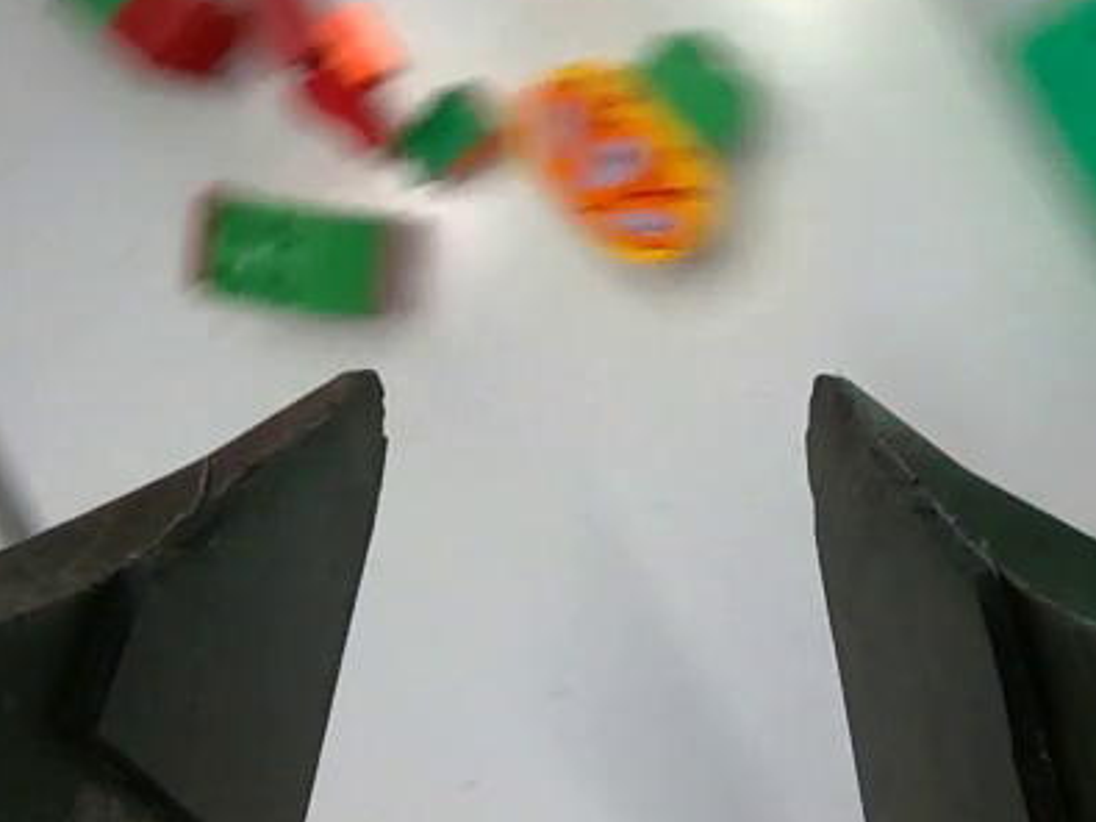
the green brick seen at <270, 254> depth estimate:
32.3 centimetres.
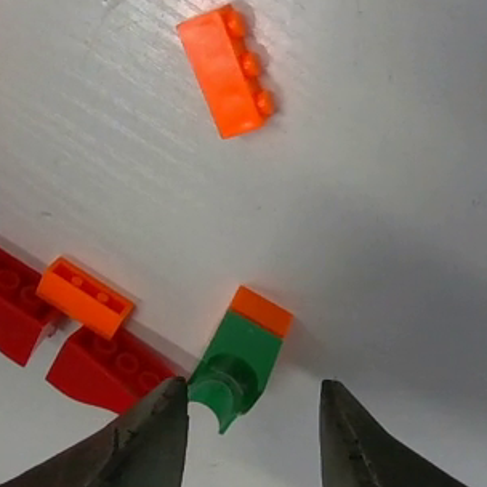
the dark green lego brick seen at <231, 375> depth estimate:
15.2 centimetres.
